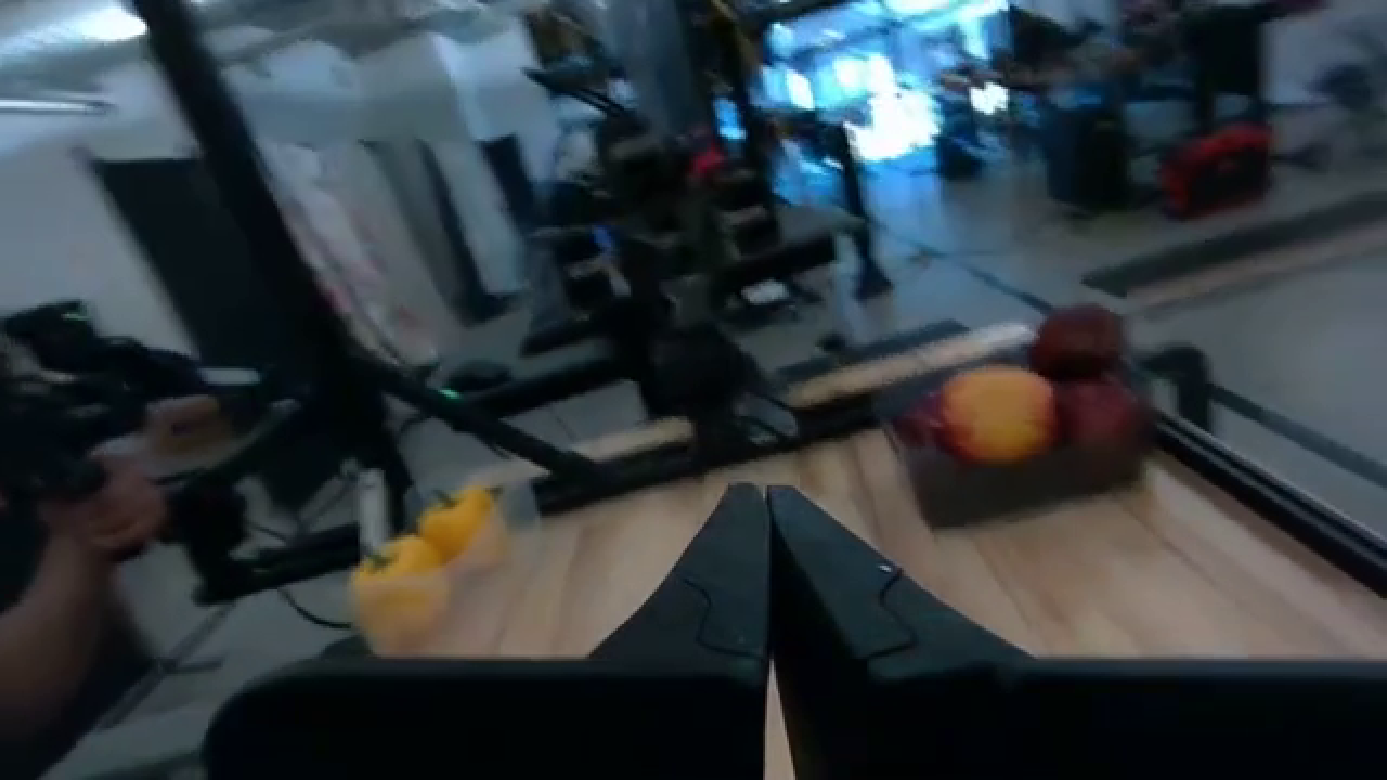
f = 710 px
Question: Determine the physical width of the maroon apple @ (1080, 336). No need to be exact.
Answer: ~0.07 meters

